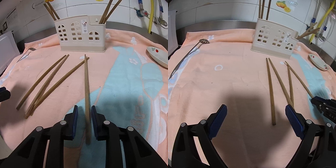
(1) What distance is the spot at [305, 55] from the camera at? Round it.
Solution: Close to 45 cm.
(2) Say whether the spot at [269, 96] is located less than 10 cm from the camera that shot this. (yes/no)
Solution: no
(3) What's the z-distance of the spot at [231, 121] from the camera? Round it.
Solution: The spot at [231, 121] sits about 13 cm away.
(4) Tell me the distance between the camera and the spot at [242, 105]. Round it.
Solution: 15 cm or so.
